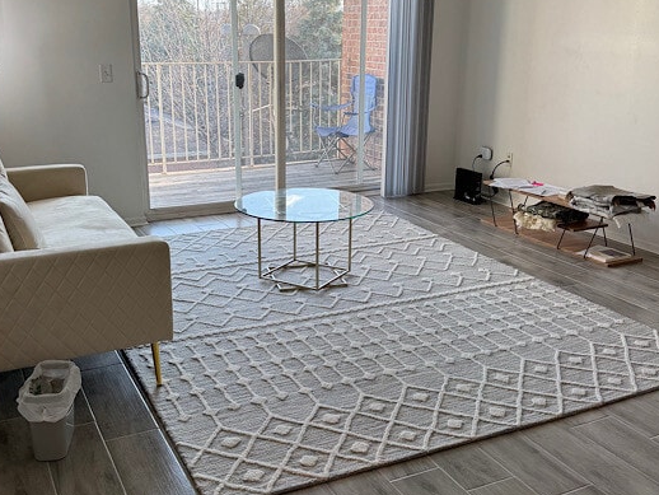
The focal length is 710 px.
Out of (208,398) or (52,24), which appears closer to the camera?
(208,398)

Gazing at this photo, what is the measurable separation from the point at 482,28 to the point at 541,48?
0.70 meters

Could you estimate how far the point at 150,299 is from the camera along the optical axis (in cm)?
276

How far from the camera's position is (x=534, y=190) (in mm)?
5019

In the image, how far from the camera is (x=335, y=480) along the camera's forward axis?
2.35 metres

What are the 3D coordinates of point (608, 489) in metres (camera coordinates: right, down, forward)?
(0.90, 0.78, 2.34)

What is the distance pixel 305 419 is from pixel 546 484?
2.86ft

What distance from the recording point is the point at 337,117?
6.16 metres

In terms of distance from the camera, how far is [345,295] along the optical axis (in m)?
3.91

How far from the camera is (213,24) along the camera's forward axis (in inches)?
211

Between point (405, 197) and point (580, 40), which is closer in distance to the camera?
point (580, 40)

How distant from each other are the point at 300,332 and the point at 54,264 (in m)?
1.29

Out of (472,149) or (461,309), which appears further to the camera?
(472,149)

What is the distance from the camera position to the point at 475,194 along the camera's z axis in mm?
5980

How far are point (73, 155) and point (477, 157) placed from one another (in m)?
3.34

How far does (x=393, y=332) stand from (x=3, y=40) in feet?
10.6

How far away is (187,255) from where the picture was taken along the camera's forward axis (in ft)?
15.0

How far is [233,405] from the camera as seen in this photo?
277cm

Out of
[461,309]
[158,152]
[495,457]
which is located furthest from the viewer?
[158,152]

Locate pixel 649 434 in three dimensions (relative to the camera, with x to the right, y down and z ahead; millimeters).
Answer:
(1174, 686, 2654)

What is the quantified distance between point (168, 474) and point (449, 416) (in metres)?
1.06

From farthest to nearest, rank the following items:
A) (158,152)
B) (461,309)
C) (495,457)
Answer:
(158,152) → (461,309) → (495,457)

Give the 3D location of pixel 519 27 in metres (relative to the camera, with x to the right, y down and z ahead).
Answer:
(1.50, -1.74, 5.57)
